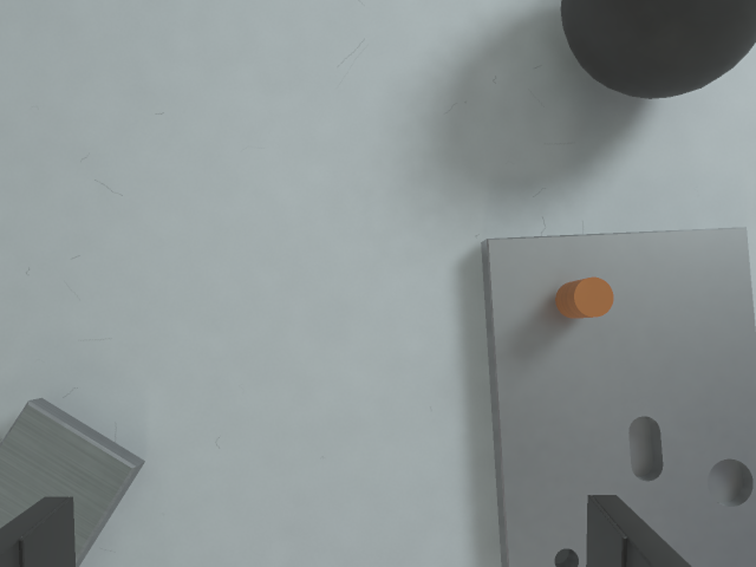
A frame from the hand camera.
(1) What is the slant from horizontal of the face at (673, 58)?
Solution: about 63 deg
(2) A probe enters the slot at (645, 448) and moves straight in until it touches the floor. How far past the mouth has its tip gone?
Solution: about 6 millimeters
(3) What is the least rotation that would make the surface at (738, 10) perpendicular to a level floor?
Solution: about 53 deg
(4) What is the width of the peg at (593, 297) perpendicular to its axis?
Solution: about 11 millimeters
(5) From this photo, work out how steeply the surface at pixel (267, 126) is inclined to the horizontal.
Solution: about 0 deg
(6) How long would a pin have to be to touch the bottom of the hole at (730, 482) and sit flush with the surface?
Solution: about 5 millimeters
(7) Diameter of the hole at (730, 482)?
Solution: about 14 millimeters
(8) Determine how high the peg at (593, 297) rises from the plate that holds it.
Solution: about 17 millimeters
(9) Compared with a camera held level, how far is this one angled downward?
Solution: about 85 deg
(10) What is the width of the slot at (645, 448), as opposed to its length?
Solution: about 10 millimeters
